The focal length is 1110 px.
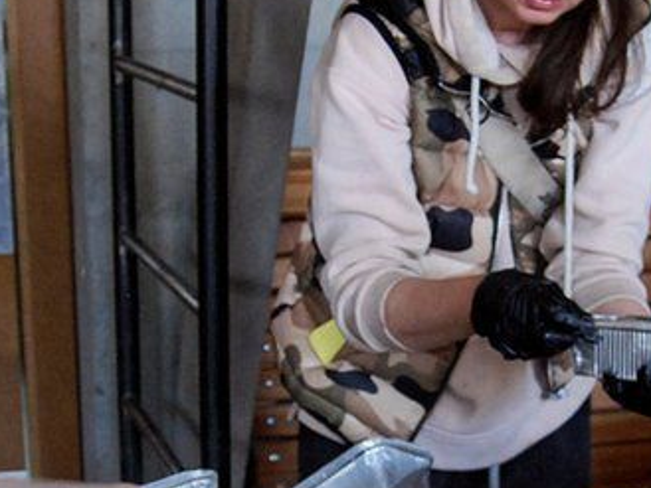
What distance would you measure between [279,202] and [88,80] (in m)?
0.66

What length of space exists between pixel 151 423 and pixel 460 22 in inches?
52.4

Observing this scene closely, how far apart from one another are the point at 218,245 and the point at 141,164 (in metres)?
0.72

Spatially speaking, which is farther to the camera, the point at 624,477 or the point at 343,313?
the point at 624,477

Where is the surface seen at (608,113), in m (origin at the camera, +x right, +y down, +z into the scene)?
(0.45, -0.21, 1.85)

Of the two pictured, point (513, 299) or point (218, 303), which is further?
point (218, 303)

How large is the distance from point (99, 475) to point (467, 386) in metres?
1.45

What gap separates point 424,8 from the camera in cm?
175

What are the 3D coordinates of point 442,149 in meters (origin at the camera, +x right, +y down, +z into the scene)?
(0.18, -0.15, 1.78)

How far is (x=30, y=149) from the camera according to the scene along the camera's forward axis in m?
2.75

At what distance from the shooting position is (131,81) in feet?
8.19

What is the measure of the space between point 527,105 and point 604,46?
15 centimetres

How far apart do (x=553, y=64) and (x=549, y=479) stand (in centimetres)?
75

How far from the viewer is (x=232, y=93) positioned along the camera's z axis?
2.17 m

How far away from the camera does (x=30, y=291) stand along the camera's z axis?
9.27ft

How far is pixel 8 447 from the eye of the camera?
2994 mm

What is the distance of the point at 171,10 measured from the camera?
8.61 ft

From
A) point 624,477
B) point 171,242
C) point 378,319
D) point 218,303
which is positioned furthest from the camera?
point 624,477

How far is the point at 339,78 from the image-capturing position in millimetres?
1721

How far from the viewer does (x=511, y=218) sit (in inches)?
73.5

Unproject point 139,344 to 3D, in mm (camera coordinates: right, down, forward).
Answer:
(-464, 249, 2759)

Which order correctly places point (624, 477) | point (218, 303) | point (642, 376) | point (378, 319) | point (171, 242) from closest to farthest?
1. point (642, 376)
2. point (378, 319)
3. point (218, 303)
4. point (171, 242)
5. point (624, 477)

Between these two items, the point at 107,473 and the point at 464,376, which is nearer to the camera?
the point at 464,376
